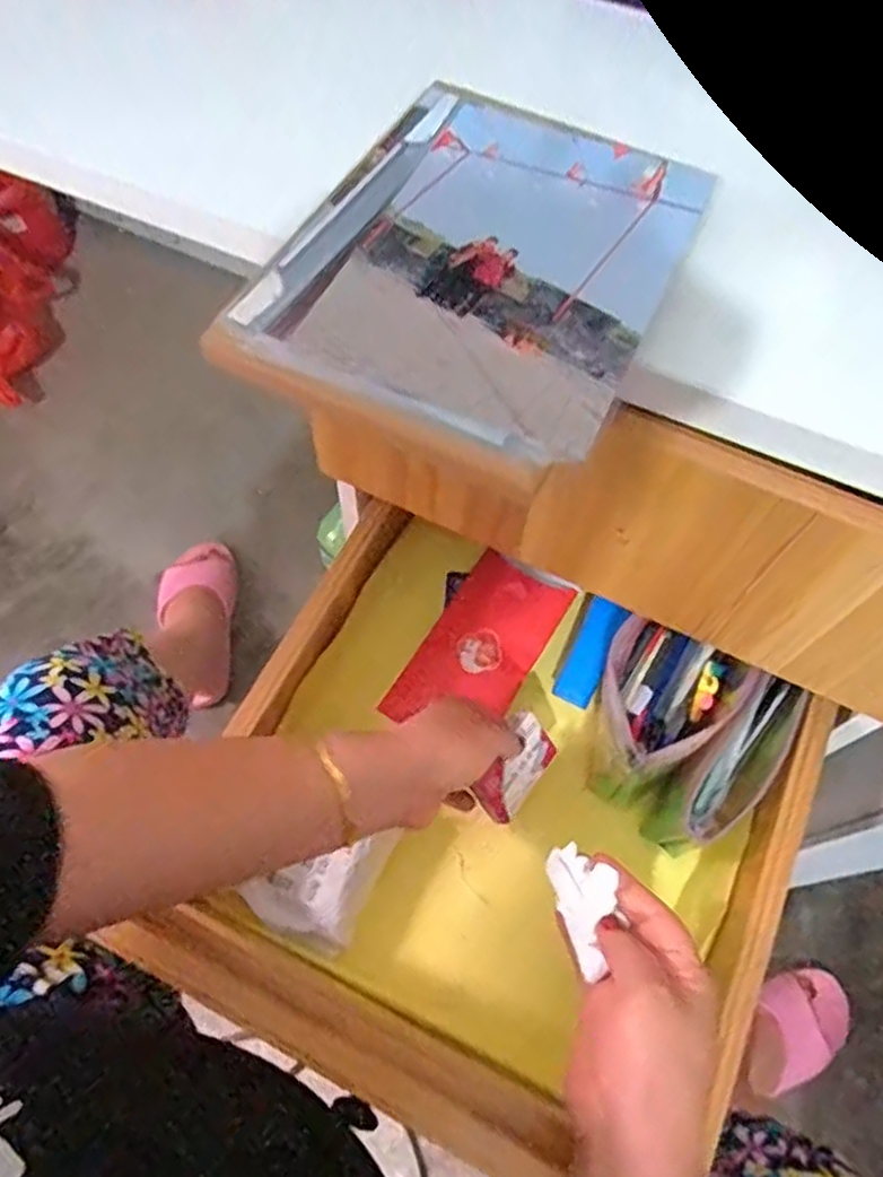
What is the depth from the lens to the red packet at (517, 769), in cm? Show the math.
Edges: (541, 725), (483, 811)
Physical span across the line of sight: about 7.0 cm
Apparent span = sqrt((541 - 483)^2 + (811 - 725)^2) = 104 px
Focal length: about 770 px
Distance = focal length * physical span / apparent span = 770 * 7.0 / 104 = 51.8 cm
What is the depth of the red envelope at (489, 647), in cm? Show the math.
Edges: (505, 559), (395, 722)
Physical span across the line of sight: about 15.3 cm
Apparent span = sqrt((505 - 395)^2 + (722 - 559)^2) = 197 px
Distance = focal length * physical span / apparent span = 770 * 15.3 / 197 = 59.8 cm
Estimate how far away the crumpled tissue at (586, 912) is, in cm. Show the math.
Edges: (570, 842), (607, 975)
Physical span across the line of sight: about 7.6 cm
Apparent span = sqrt((607 - 570)^2 + (975 - 842)^2) = 138 px
Distance = focal length * physical span / apparent span = 770 * 7.6 / 138 = 42.4 cm
